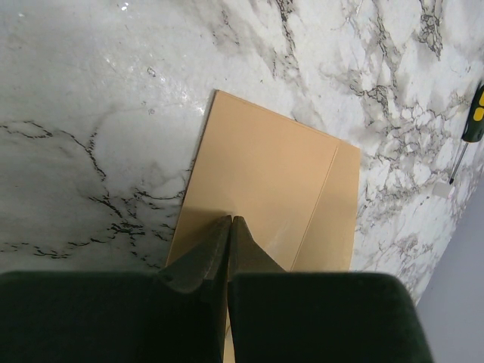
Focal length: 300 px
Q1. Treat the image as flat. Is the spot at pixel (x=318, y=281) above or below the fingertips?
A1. Below

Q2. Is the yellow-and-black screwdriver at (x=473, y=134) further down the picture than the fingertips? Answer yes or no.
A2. No

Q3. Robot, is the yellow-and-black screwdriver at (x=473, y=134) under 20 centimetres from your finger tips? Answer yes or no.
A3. No

